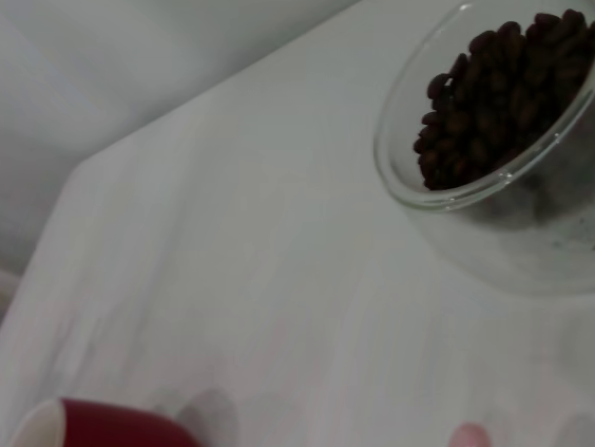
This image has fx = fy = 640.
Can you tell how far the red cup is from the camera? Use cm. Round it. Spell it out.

thirty-one centimetres

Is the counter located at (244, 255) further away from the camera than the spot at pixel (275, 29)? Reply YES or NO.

NO

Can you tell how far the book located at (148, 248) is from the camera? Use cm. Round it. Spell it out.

can't see any book

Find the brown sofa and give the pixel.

not found

